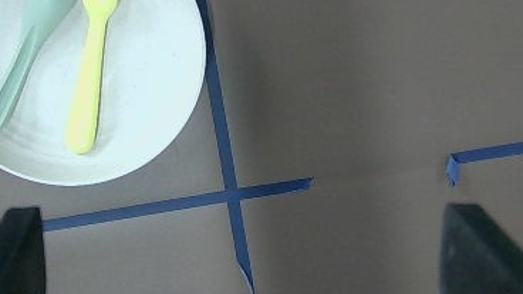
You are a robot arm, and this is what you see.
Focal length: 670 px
From the fingertips, the distance to the plate at 154,63 comes to 13.2 in.
